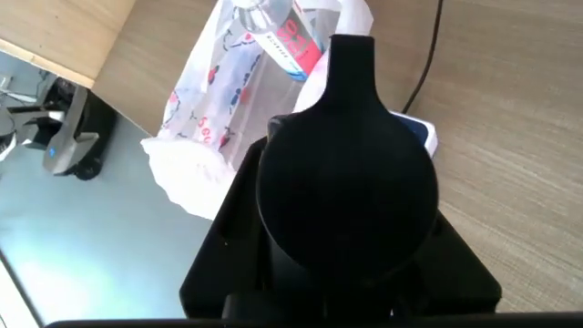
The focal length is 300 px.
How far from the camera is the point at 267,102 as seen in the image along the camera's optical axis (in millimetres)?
457

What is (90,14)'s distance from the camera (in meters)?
0.608

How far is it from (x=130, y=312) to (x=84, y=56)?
53.13 inches

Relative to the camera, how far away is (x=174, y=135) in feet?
1.336

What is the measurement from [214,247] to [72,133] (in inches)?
65.82

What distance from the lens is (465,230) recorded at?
0.940 feet

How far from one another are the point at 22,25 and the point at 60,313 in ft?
6.226

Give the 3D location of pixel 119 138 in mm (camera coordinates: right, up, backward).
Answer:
(-1010, 131, -1736)

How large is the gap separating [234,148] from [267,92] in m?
0.100

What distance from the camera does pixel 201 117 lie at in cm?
42.0

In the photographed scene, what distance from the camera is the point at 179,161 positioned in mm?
364

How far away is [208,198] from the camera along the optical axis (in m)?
0.366

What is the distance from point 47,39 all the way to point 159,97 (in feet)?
0.915

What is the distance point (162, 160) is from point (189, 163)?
0.032 m

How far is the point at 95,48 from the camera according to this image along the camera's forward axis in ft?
2.105

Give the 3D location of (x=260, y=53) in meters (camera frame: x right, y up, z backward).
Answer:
(-0.048, 0.169, -0.464)

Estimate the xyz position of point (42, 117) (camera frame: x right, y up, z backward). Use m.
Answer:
(-1.237, 0.218, -1.457)

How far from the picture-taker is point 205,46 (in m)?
0.406
